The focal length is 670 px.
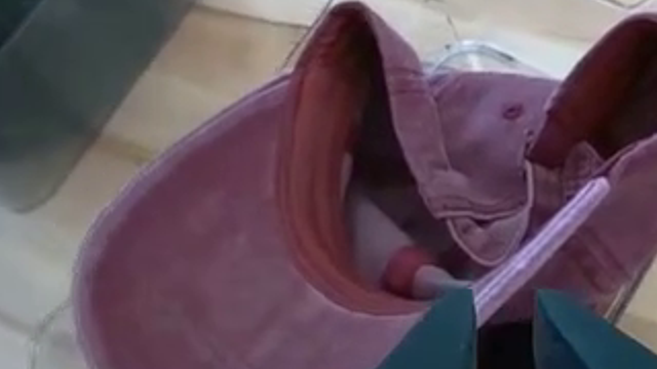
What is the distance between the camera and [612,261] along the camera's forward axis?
0.204 m

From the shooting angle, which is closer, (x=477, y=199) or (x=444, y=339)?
(x=444, y=339)

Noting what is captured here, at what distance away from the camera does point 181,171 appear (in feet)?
0.858

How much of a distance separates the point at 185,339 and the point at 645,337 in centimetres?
19.2

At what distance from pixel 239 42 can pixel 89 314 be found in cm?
23.0

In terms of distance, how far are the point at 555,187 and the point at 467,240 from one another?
0.040 metres

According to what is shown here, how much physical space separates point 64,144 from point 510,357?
12.70 inches

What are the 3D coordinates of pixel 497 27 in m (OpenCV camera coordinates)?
(0.093, -0.086, 0.358)

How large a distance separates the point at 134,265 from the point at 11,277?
8.37 inches

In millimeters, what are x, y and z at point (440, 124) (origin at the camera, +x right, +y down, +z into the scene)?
(52, -28, 306)

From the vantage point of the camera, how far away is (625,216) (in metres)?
0.192

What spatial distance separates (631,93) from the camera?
22.7 cm

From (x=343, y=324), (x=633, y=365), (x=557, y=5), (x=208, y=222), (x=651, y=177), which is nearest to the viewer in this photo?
(x=633, y=365)

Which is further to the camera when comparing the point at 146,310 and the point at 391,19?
the point at 391,19

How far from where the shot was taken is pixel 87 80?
432mm

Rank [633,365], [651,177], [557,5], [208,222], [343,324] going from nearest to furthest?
[633,365], [651,177], [343,324], [208,222], [557,5]

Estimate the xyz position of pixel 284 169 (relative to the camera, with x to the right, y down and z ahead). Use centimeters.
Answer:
(-1.6, -0.6, 27.2)

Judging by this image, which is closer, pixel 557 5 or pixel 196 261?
pixel 196 261

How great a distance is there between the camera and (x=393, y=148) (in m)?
0.289

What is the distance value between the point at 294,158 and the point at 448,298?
0.182m

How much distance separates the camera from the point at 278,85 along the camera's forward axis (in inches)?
11.17

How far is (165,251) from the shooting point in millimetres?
251

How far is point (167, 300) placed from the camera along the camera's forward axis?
0.797ft
